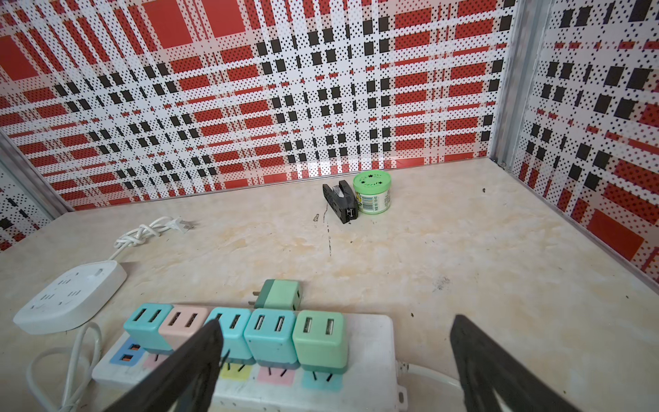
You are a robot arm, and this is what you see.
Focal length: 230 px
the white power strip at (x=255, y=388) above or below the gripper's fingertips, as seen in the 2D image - Below.
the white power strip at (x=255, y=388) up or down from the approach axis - Down.
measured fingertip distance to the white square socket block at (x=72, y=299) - 43.1 centimeters.
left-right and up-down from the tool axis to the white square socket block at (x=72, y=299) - Left: 35.9 centimeters / down: 16.9 centimeters.
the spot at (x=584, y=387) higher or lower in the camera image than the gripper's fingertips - Lower.
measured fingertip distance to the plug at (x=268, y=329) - 11.6 centimeters.
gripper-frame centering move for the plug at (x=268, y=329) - Left: 5.1 centimeters / down: 8.4 centimeters.
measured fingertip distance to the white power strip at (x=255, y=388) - 15.8 centimeters.
